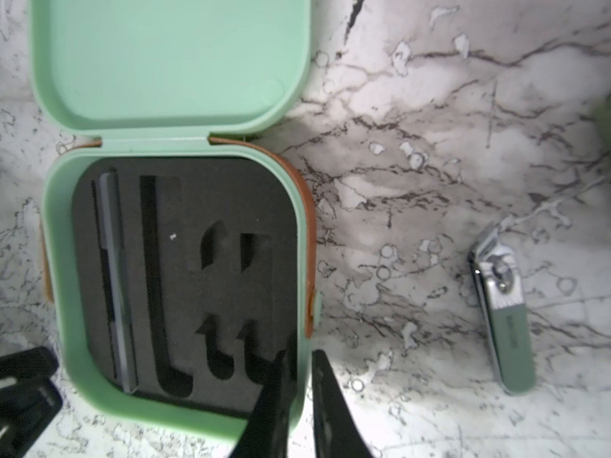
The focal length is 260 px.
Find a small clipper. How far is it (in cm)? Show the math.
Pixel: (495, 269)
Edges: (486, 228), (524, 392)
Size in the image = sqrt((524 - 486)^2 + (392 - 228)^2) = 168 px
Actual size: about 5.7 cm
Distance = focal length * actual size / size in the image = 260 * 5.7 / 168 = 8.8 cm
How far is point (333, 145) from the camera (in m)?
0.096
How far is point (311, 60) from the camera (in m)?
0.092
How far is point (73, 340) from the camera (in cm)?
11.1
